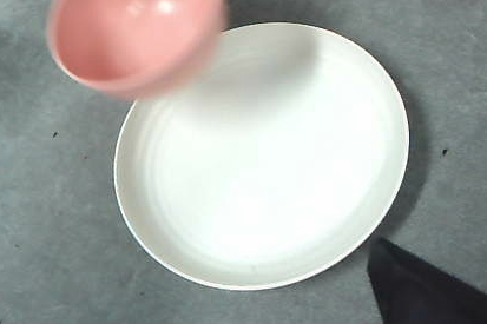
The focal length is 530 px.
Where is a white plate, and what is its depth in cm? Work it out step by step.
Location: (256, 172)
Edge pixels: (149, 251), (381, 69)
Size in pixels = sqrt((381 - 149)^2 + (251 - 69)^2) = 295 px
True size ≈ 19.7 cm
Distance = focal length * true size / size in pixels = 530 * 19.7 / 295 = 35.4 cm
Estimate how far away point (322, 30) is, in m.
0.384
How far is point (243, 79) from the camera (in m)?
0.406
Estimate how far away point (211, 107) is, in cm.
40.7
